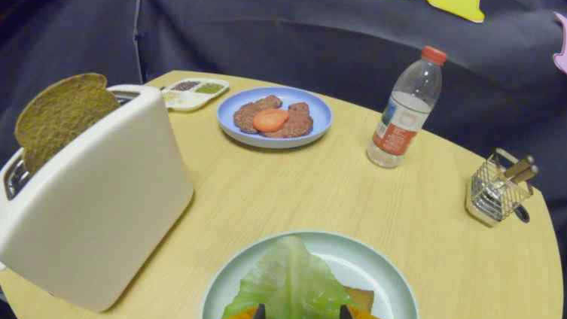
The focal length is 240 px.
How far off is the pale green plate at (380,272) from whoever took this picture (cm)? 20.3 centimetres.
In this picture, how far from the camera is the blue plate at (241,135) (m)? 0.353 metres.
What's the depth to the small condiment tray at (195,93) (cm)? 49.0 centimetres.
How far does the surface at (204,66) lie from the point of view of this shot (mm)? 729 millimetres.
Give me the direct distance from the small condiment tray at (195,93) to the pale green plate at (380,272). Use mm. 506 millimetres.
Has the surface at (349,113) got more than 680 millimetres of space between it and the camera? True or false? False.
